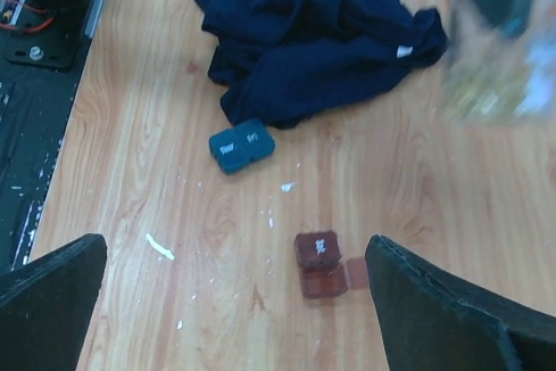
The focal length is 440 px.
Q: From the tips of the fingers, how far is it to the navy cloth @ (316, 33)? Report lengths in metres. Just the number.
A: 0.376
